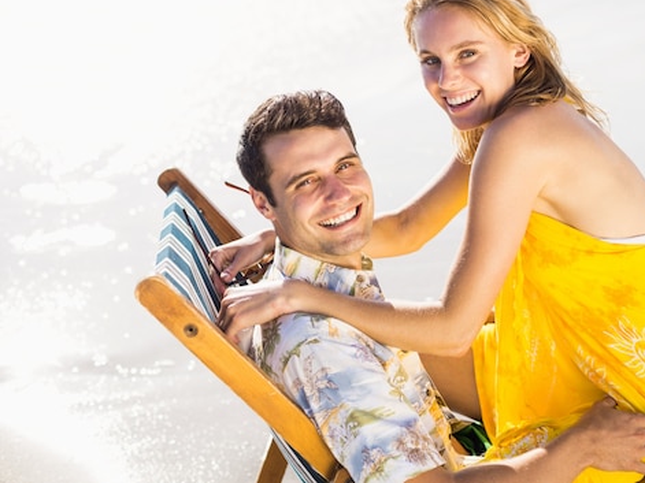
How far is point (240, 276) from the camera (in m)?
3.317
